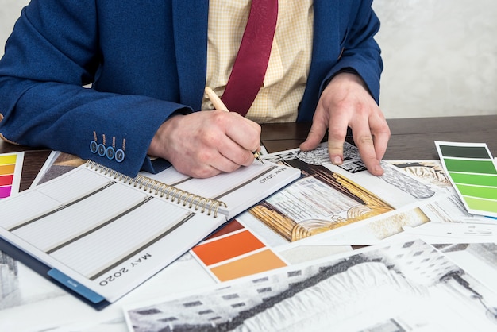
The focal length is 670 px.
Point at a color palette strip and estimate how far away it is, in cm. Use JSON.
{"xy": [235, 253], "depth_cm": 73.4}
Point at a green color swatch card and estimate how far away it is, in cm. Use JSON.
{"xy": [471, 175], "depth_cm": 93.6}
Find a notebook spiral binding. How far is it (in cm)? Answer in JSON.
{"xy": [162, 189], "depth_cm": 81.9}
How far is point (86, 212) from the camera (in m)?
0.776
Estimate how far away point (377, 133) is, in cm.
99.2
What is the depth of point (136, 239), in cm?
73.4
